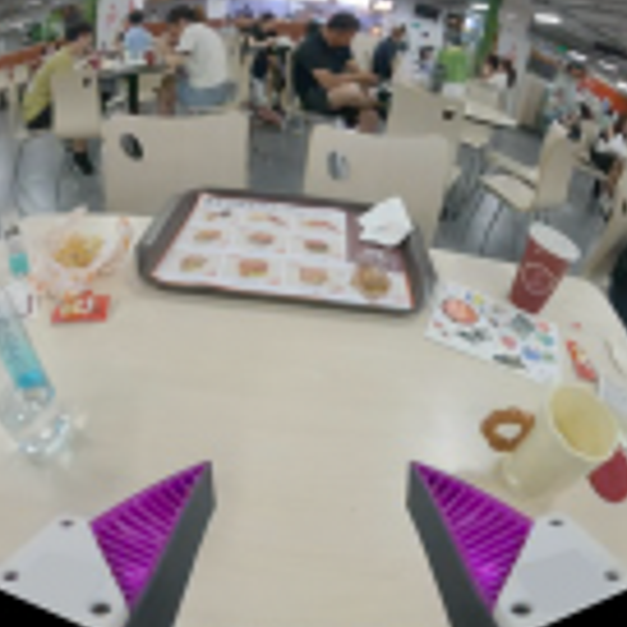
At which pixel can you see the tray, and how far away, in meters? (283,251), 0.599 meters
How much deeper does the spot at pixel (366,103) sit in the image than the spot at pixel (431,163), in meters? 1.505
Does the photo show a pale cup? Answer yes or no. yes
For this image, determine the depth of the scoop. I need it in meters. no scoop in this image
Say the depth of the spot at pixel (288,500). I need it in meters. 0.327
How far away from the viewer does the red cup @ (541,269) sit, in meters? 0.522
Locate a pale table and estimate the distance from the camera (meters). (306,408), 0.405 meters
